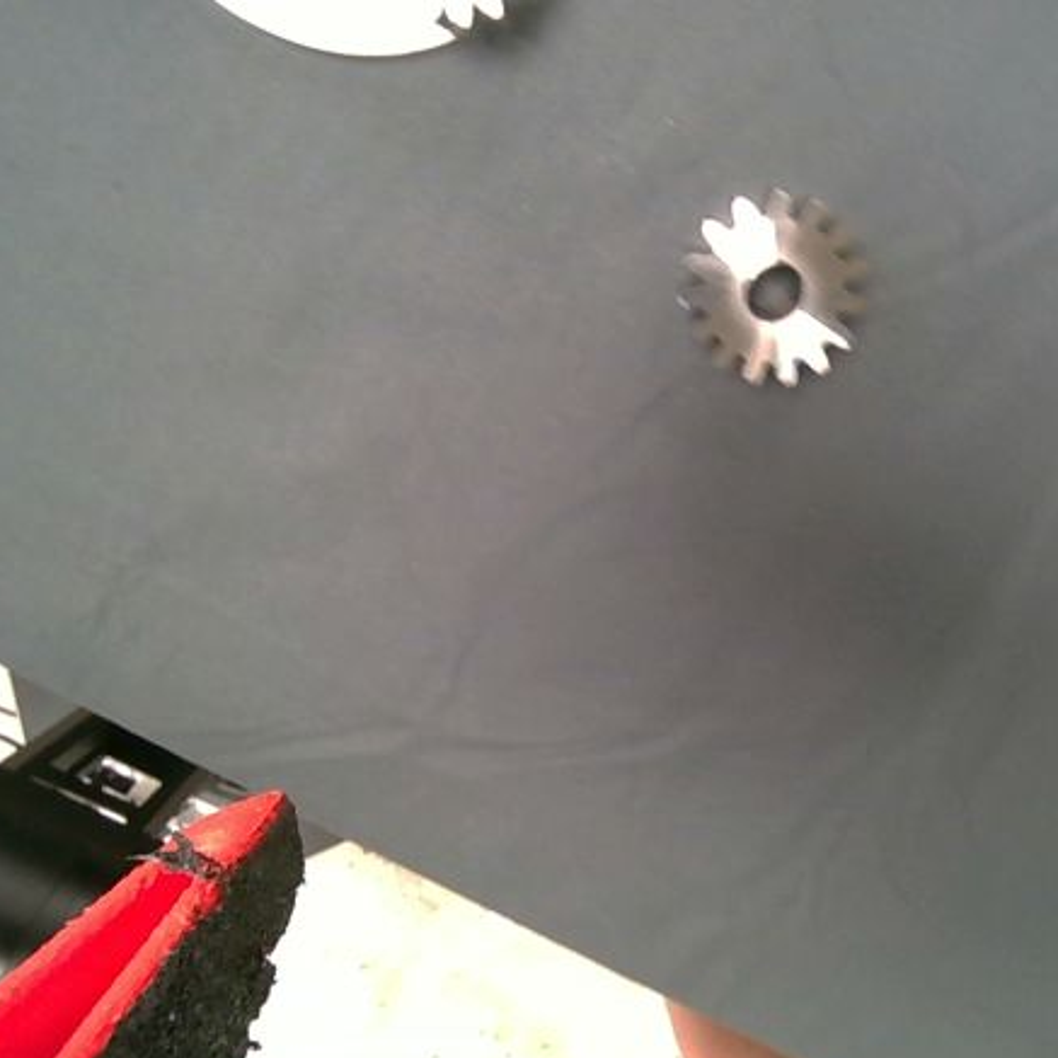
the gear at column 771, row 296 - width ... 4.5 cm
